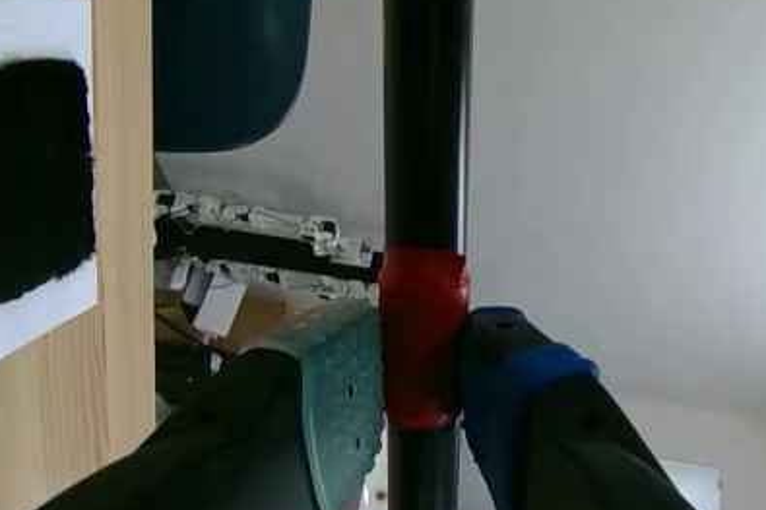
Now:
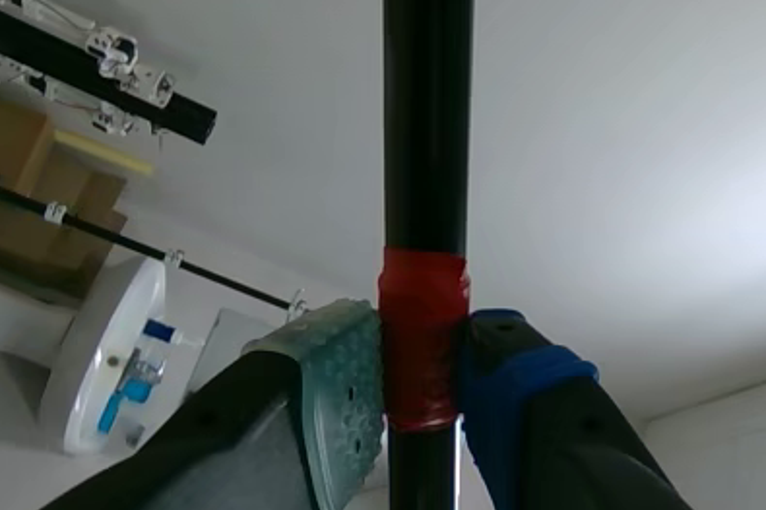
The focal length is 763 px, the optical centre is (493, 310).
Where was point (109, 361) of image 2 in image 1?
[377, 496]
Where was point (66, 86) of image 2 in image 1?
[294, 272]
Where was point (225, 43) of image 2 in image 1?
hidden
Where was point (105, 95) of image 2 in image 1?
[323, 271]
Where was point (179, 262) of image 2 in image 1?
hidden
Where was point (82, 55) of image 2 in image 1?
[299, 244]
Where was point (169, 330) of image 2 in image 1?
hidden
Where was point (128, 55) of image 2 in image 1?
[332, 232]
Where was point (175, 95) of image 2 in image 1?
[375, 254]
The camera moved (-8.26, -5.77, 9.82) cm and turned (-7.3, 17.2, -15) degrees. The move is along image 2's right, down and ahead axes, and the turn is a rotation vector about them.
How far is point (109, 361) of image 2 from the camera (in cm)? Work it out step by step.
Match in image 1: (377, 496)
Lens distortion: small
Corrected for the turn = (377, 496) rotated by (7.3, -17.2, 15) degrees = (94, 339)
Shift in y = 339 - 361 = -22 px
Pixels from centre = 339 - 310 = 29 px
Depth = (focal length × move down - pixels from centre × move ahead) / shift = (763 × (-5.77) - 29 × 9.82) / (-22) = (-4402.51 - 284.78) / (-22) = -4687.29 / (-22) = 213.1 cm
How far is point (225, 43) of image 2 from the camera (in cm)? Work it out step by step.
Match in image 1: hidden, so can't triangulate
Depth ≈ 169.1 cm
